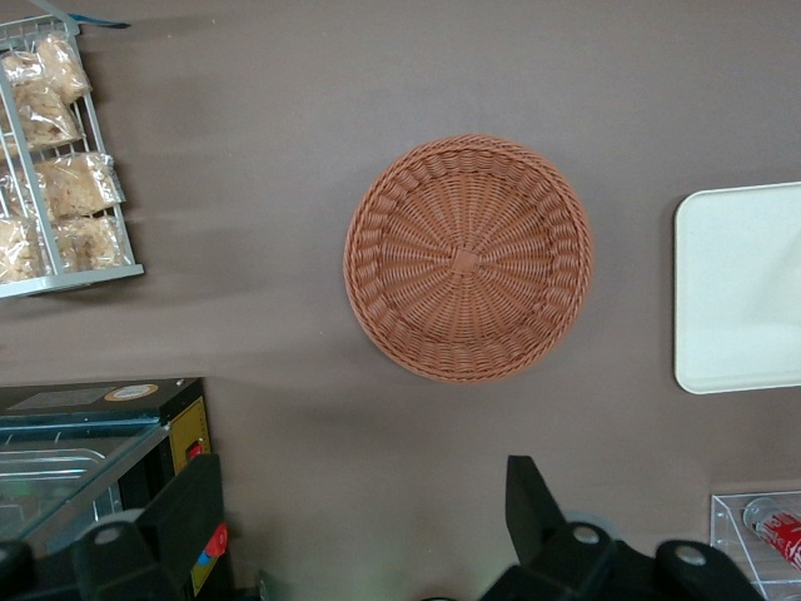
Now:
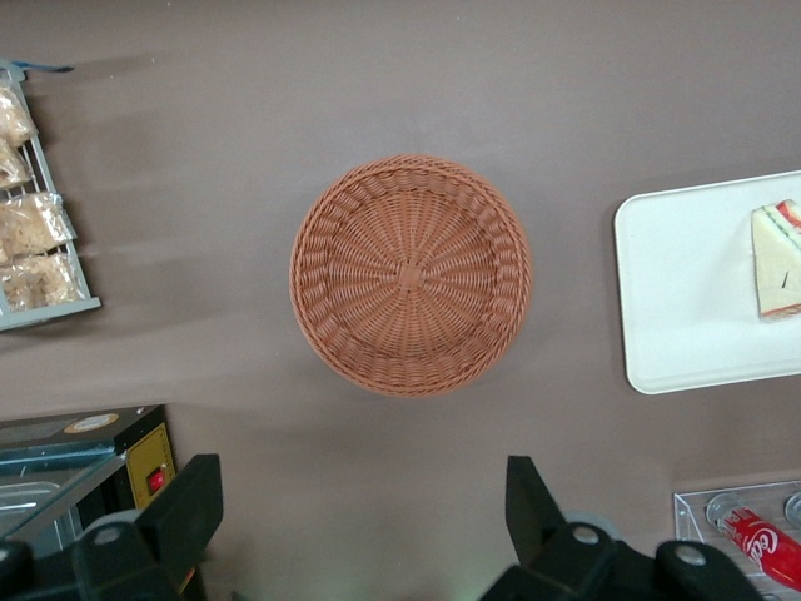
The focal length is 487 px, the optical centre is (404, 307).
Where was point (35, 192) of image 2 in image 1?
[85, 151]
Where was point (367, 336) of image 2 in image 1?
[416, 319]
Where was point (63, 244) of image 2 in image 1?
[110, 207]
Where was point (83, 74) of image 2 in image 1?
[139, 31]
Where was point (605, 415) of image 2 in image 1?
[649, 412]
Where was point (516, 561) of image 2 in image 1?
on the gripper
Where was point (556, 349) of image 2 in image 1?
[605, 343]
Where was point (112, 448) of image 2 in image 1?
[156, 419]
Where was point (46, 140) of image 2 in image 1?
[98, 99]
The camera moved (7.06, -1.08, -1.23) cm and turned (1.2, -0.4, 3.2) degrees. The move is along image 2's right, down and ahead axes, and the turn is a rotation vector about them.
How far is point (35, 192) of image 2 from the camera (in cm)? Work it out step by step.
In image 1: (85, 151)
Lens distortion: small
With the camera's turn undone = (85, 151) rotated by (-1.2, 0.4, -3.2) degrees = (84, 181)
Disparity in x = 84 - 35 = 49 px
Pixels from centre = 84 - 404 = -320 px
Depth = (focal length * move right - pixels from centre * move ahead) / disparity = (487 * 7.06 - (-320) * (-1.23)) / 49 = (3438.22 - 393.6) / 49 = 3044.62 / 49 = 62.1 cm
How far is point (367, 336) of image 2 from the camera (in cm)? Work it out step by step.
In image 1: (416, 319)
Lens distortion: small
With the camera's turn undone = (416, 319) rotated by (-1.2, 0.4, -3.2) degrees = (420, 328)
Disparity in x = 420 - 367 = 53 px
Pixels from centre = 420 - 404 = 16 px
Depth = (focal length * move right - pixels from centre * move ahead) / disparity = (487 * 7.06 - 16 * (-1.23)) / 53 = (3438.22 - (-19.68)) / 53 = 3457.9 / 53 = 65.2 cm
